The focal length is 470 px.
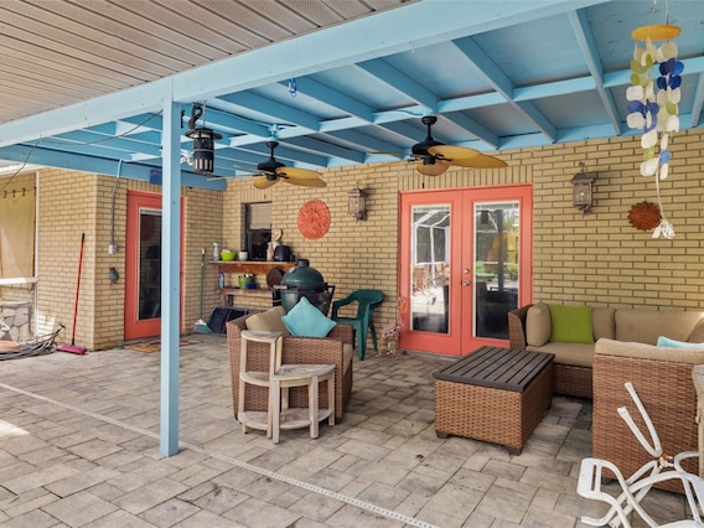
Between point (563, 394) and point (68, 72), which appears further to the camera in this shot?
point (563, 394)

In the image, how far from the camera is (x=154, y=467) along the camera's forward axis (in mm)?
3179

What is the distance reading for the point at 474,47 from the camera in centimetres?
326

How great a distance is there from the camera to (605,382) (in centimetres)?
301

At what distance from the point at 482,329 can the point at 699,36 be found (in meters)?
3.97

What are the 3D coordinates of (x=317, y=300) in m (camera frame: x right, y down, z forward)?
(-0.45, 0.48, 6.22)

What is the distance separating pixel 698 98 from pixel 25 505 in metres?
5.72

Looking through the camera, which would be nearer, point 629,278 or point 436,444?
point 436,444

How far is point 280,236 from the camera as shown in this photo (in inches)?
316

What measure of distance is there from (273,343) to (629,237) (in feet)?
13.7

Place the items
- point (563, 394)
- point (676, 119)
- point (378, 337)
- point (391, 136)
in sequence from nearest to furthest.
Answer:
1. point (676, 119)
2. point (563, 394)
3. point (391, 136)
4. point (378, 337)

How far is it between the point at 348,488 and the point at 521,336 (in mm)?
2873

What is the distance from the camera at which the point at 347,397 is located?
450 centimetres

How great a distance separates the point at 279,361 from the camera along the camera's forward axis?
12.5 feet

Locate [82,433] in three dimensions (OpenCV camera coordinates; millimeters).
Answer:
(-2143, 1345, 3769)

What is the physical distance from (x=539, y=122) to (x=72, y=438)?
5.12 meters

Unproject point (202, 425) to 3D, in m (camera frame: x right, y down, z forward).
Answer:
(-1.25, 1.36, 3.98)

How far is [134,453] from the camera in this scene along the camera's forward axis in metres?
3.41

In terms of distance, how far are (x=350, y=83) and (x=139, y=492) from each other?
3363 mm

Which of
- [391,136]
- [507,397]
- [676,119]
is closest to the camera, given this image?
[676,119]

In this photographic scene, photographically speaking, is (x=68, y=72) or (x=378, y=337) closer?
(x=68, y=72)

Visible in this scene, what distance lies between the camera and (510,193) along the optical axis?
610 cm

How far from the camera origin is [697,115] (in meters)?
4.50
